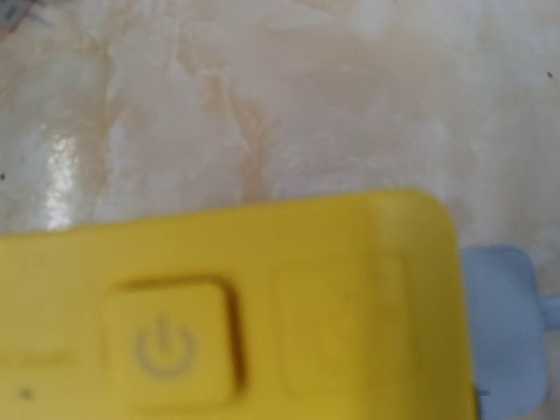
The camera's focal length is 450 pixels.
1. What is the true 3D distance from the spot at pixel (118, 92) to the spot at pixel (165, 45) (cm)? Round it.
about 2cm
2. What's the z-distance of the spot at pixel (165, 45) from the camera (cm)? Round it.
about 14cm
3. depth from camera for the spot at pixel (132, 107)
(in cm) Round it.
about 14cm
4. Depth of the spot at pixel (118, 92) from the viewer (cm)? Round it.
about 14cm
